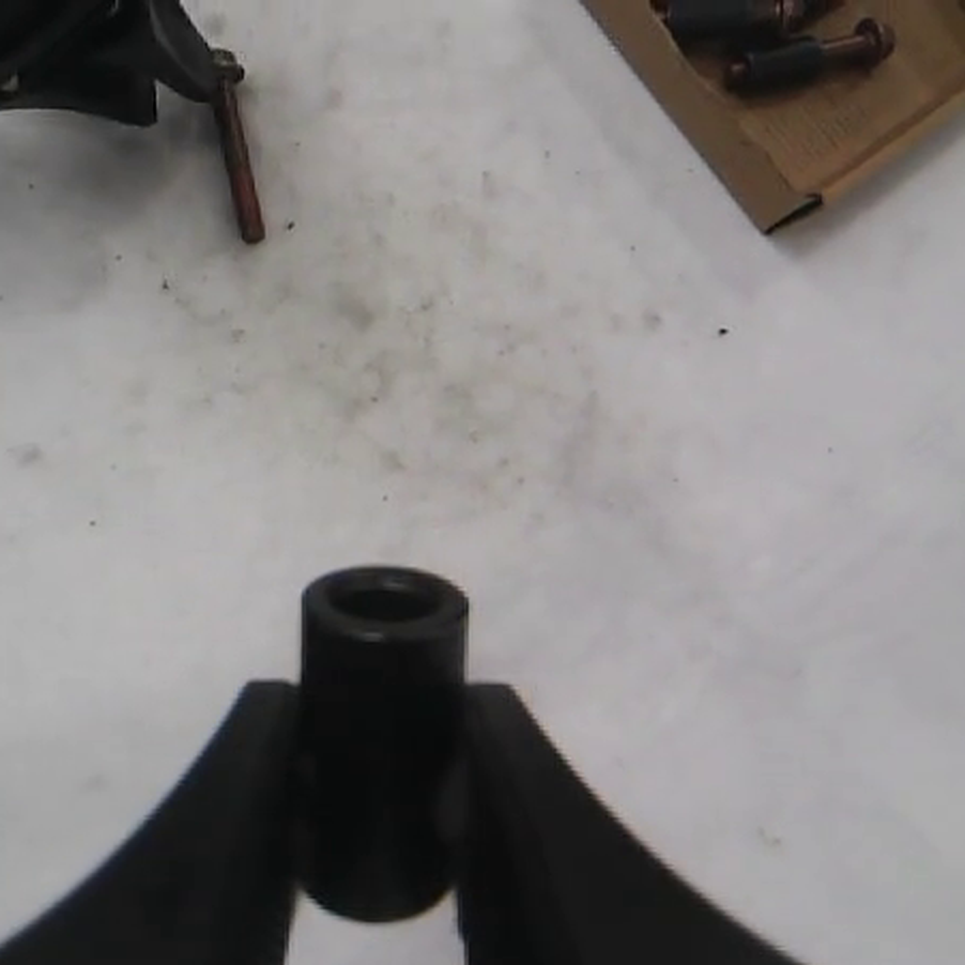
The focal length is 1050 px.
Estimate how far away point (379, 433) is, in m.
0.413
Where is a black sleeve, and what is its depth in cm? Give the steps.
Position in the image: (384, 792)
Edges: (378, 923), (384, 568)
Span in pixels = √((384 - 378)² + (923 - 568)²) = 355 px
True span ≈ 3.8 cm
Depth = focal length · true span / span in pixels = 1050 · 3.8 / 355 = 11.2 cm
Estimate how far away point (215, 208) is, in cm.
41.7
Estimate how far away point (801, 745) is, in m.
0.418
